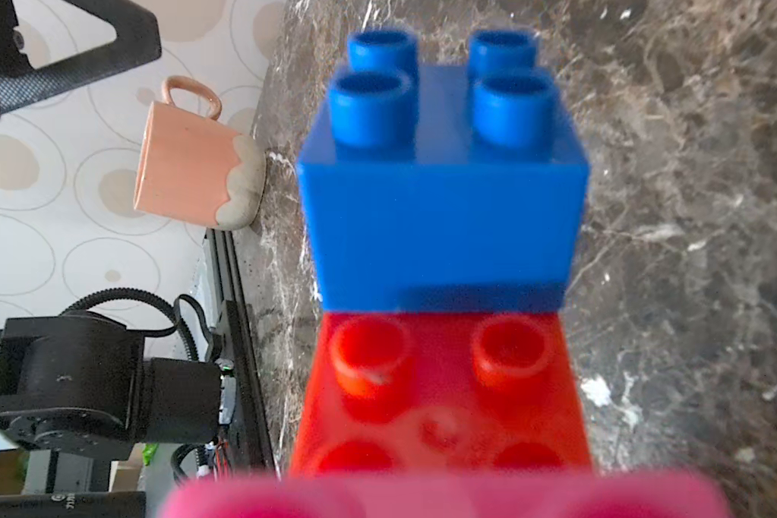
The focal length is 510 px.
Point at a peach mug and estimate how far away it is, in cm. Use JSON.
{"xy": [188, 162], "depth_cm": 42.1}
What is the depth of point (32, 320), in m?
0.350
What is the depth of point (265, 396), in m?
0.384
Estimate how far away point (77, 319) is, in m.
0.358
